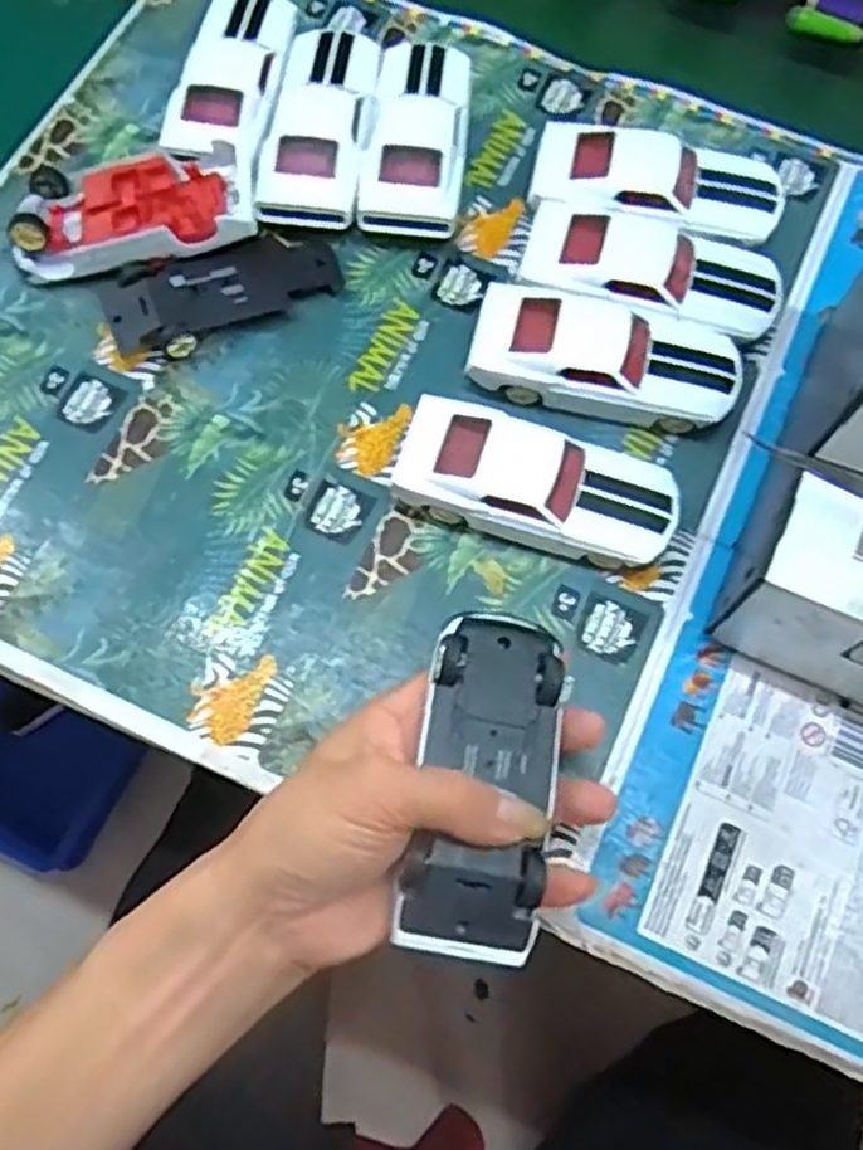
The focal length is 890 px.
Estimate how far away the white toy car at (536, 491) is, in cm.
41.6
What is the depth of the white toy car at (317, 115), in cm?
48.9
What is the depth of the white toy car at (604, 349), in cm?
44.0
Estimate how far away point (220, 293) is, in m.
0.455
